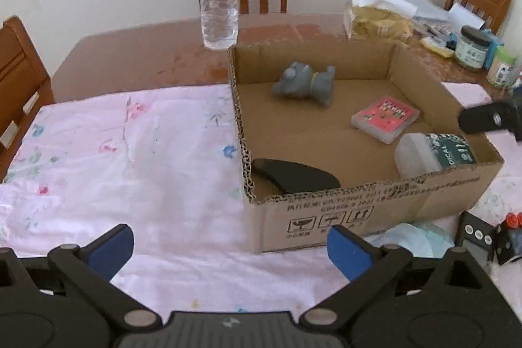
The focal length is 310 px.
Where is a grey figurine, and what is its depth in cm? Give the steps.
Location: (299, 81)
Edges: (279, 80), (333, 86)
Size in the image = √((333 - 279)² + (86 - 80)²) = 54 px
Actual size ≈ 6.6 cm
Distance = focal length · actual size / size in the image = 310 · 6.6 / 54 = 37.9 cm
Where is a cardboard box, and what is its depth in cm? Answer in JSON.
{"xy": [310, 133], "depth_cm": 33.0}
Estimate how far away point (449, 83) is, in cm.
42.6
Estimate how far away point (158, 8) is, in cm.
118.2
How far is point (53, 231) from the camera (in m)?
0.264
